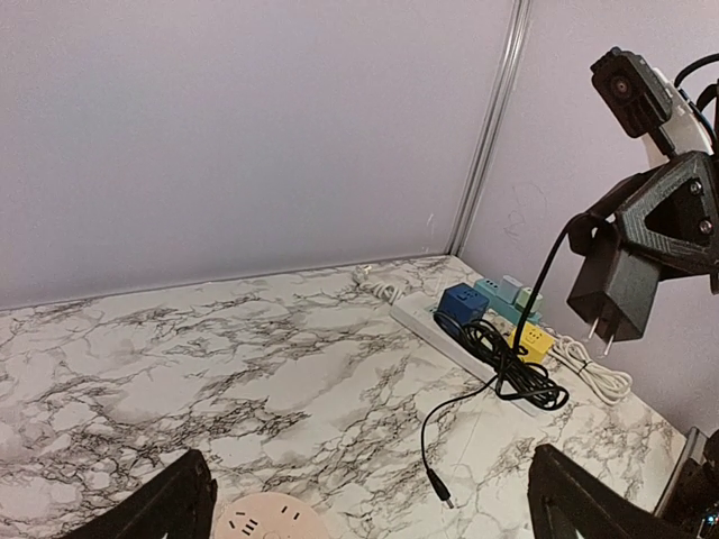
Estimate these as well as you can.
Would a block dropped immediately to the image-right of the plug crowd the space between the plug and the socket?
(A) no (B) yes
-> A
Scanning this photo from top to bottom, which of the plug or the socket do you reach last?
(A) the plug (B) the socket
-> B
If the socket stays put and the plug is nudged sideways toward it, is the plug nudged right or left?
(A) right (B) left
-> B
If the rule is 'grab the plug unless it is farther from the camera than the socket', should the plug be grabbed?
(A) no (B) yes
-> B
